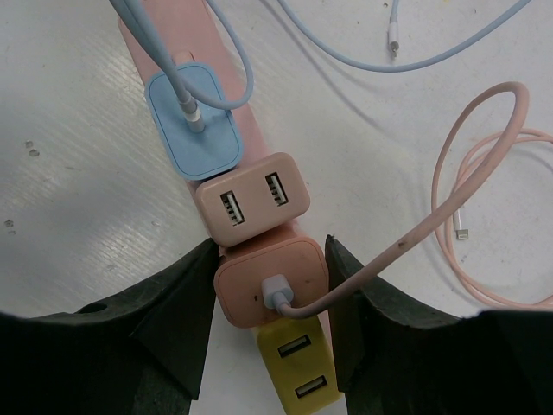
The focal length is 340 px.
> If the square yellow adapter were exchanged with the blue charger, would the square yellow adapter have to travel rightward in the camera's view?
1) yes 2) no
2)
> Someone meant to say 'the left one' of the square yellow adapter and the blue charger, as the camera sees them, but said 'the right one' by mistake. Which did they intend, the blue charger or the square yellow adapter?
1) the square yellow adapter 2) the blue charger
2)
